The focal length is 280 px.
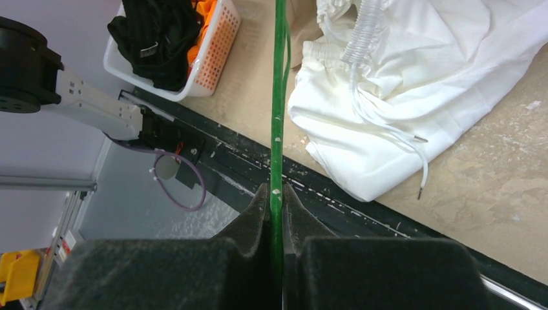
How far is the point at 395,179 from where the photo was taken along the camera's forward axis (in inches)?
16.20

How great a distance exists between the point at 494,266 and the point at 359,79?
0.316 meters

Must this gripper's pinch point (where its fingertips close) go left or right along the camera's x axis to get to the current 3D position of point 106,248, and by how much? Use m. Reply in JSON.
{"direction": "left", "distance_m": 0.019}

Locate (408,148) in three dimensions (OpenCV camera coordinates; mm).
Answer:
(190, -16, 413)

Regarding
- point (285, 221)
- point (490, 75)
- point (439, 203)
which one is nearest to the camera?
point (285, 221)

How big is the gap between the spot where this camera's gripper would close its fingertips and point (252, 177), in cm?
42.1

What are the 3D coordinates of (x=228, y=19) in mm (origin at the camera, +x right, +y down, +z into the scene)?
(-105, -292, 578)

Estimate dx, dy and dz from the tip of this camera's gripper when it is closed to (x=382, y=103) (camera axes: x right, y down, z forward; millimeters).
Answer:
(155, -99, 268)

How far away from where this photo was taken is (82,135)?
2.598 ft

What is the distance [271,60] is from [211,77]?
0.445 feet

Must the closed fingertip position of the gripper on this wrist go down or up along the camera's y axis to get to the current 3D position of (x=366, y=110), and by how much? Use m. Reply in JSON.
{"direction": "up", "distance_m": 0.089}

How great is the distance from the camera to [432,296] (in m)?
0.030

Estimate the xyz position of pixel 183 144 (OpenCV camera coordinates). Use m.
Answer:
(-0.226, -0.036, 0.664)

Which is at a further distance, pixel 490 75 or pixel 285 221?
pixel 490 75

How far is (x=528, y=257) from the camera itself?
35.0 cm

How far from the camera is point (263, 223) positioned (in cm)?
9.1

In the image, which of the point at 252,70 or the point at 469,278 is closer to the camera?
the point at 469,278

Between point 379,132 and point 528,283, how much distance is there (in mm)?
266

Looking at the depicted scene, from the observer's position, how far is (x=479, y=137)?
389mm

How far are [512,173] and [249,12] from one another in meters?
0.574

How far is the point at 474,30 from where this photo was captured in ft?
1.238

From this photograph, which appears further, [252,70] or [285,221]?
[252,70]

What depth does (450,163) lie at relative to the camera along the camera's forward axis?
15.87 inches

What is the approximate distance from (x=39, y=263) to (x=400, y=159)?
4.279 ft

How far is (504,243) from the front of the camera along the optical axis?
363mm

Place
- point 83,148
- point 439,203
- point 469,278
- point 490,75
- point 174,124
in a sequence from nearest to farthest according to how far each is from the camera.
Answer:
1. point 469,278
2. point 490,75
3. point 439,203
4. point 174,124
5. point 83,148

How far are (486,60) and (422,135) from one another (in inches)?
4.72
